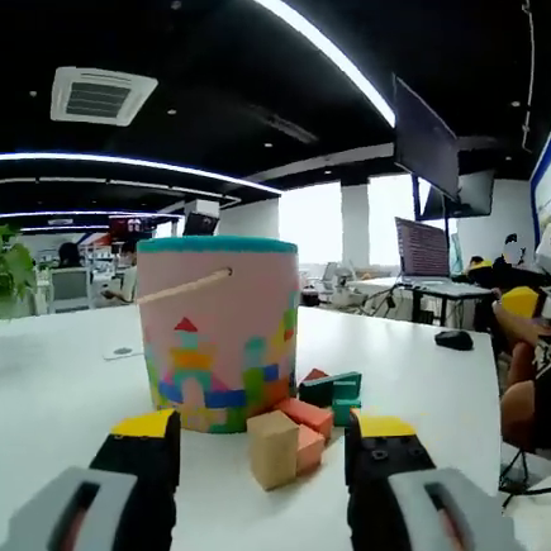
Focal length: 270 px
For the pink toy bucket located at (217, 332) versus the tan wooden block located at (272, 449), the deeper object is the pink toy bucket.
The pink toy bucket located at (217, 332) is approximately 16 cm in width.
